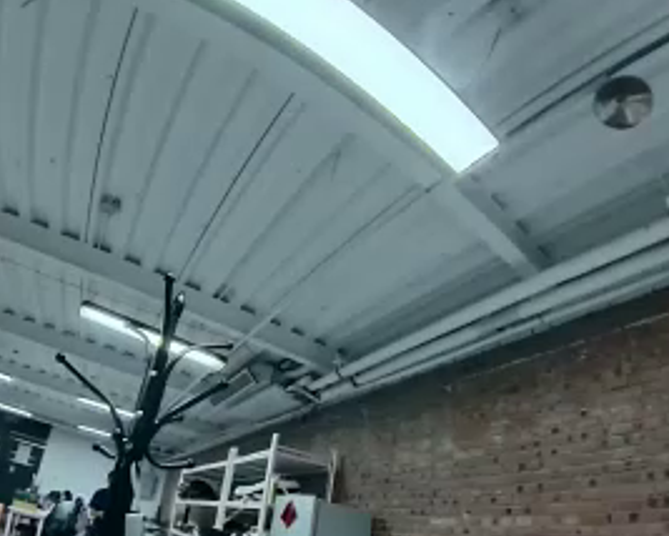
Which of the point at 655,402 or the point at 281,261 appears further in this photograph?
the point at 281,261

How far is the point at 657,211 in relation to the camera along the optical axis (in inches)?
70.32

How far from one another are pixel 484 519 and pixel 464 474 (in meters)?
0.318

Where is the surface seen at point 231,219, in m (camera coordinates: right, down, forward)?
(-0.615, -0.311, 2.355)

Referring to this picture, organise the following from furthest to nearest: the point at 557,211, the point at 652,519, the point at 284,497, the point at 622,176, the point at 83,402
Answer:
the point at 83,402
the point at 284,497
the point at 557,211
the point at 622,176
the point at 652,519

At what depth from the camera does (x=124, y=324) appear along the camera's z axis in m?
2.705

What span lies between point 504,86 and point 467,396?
178.4cm

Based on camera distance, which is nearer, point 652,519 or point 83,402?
point 652,519

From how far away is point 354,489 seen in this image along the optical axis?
2639 millimetres

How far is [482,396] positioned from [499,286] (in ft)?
2.490

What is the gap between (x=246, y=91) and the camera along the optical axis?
1.742 metres

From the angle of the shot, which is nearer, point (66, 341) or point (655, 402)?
point (655, 402)

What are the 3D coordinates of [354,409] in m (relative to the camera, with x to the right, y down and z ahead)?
(0.181, 1.229, 3.176)

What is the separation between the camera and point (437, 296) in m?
2.678

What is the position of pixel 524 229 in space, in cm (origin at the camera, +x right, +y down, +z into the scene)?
(106.7, -26.4, 211.3)

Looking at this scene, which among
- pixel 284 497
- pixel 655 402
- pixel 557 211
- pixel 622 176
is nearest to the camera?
pixel 655 402

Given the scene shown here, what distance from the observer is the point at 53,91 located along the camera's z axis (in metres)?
1.712

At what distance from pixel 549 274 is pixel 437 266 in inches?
29.49

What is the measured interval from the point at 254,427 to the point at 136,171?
3.211 metres

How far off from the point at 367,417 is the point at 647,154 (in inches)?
102.98

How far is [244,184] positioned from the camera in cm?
214.1

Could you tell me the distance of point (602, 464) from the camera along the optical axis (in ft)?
4.751

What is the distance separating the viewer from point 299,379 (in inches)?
139.00
